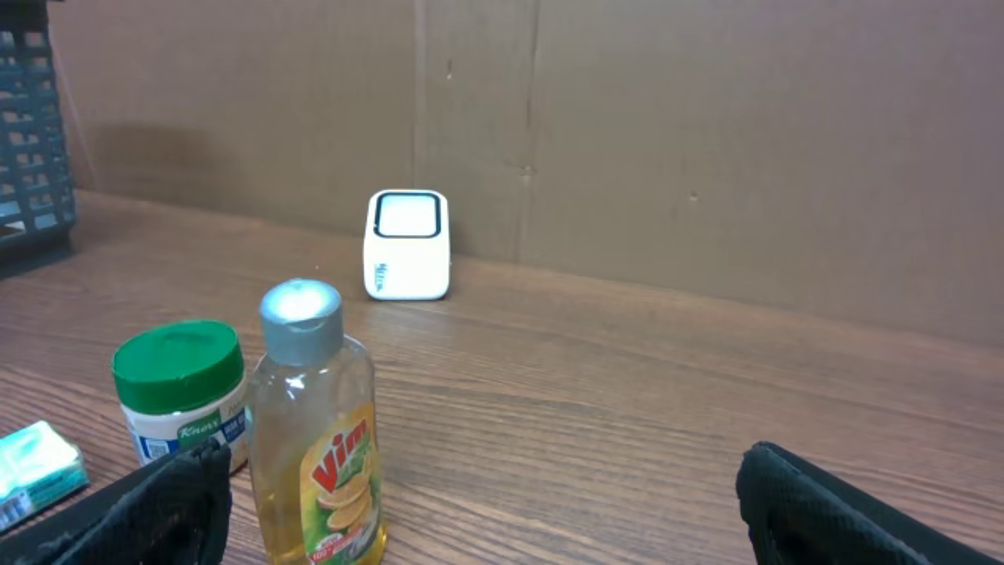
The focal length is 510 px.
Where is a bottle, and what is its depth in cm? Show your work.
Position in the image: (316, 457)
Edge pixels: (250, 427), (374, 418)
Apparent span = sqrt((374 - 250)**2 + (427 - 418)**2) = 124 px
True span ~ 5.2 cm
Distance = focal length * true span / apparent span = 510 * 5.2 / 124 = 21.4 cm
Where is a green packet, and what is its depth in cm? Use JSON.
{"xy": [43, 473], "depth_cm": 28.6}
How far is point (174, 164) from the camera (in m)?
0.779
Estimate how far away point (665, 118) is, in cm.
54.3
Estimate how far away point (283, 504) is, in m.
0.226
